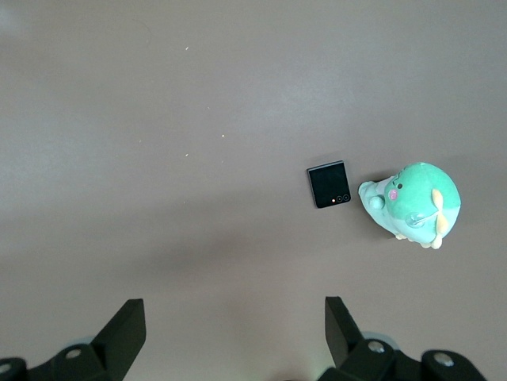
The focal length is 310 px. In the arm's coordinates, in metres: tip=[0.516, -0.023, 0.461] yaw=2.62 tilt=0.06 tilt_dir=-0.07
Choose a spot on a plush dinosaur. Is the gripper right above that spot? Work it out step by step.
Plush dinosaur: pixel (417, 202)
Going straight down, the gripper lands at: (261, 188)
Error right in the picture ≈ 0.233 m
Error up in the picture ≈ 0.001 m
Picture right, in the arm's axes = (cos(yaw), sin(yaw)) = (cos(2.62), sin(2.62)) = (-0.867, 0.498)
Picture up, in the arm's axes = (-sin(yaw), cos(yaw)) = (-0.498, -0.867)
Move = error right × picture right + error up × picture up = 0.233 × (-0.867, 0.498) + 0.001 × (-0.498, -0.867) = (-0.203, 0.115) m
Goal = tip + move = (0.516, -0.023) + (-0.203, 0.115) = (0.313, 0.092) m
Distance to move = √((-0.203)² + 0.115²) = 0.233 m
Lined up (within 0.02 m)? 0.233 ≥ 0.02, so no
